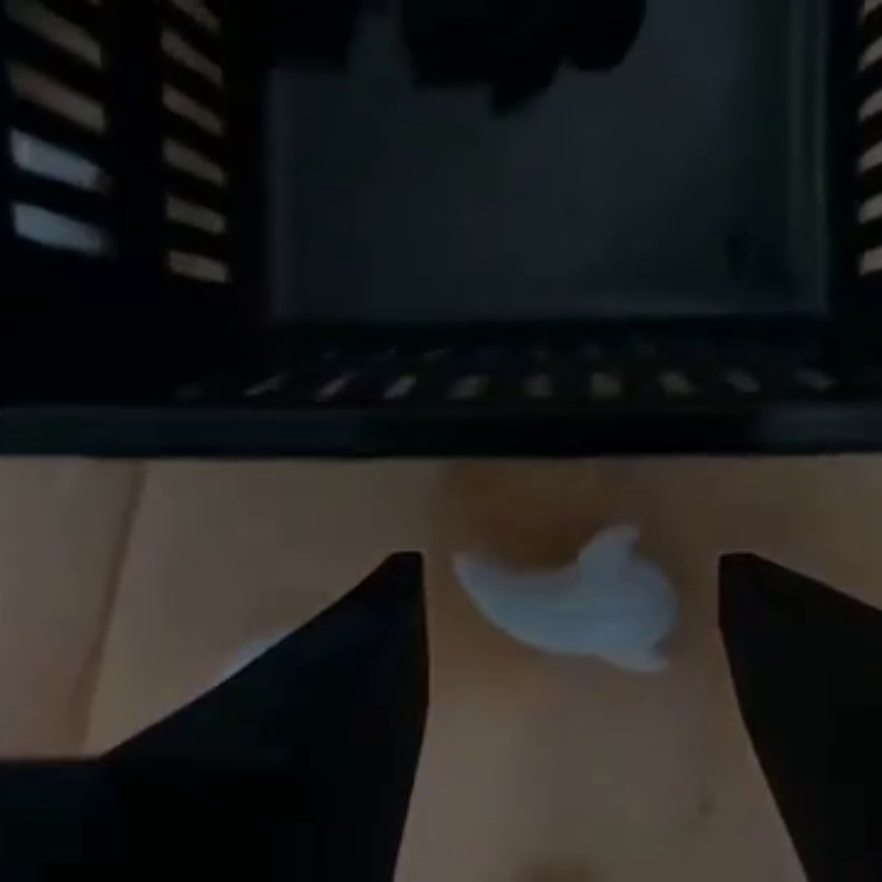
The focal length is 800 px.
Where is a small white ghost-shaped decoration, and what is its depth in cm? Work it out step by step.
Location: (591, 608)
Opposite edges: (494, 624), (673, 592)
Size in the image = sqrt((673 - 494)^2 + (624 - 592)^2) = 182 px
Physical size: about 2.8 cm
Distance = focal length * physical size / size in the image = 800 * 2.8 / 182 = 12.3 cm
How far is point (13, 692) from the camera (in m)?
0.127
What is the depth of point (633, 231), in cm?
11.9
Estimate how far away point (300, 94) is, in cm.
12.0
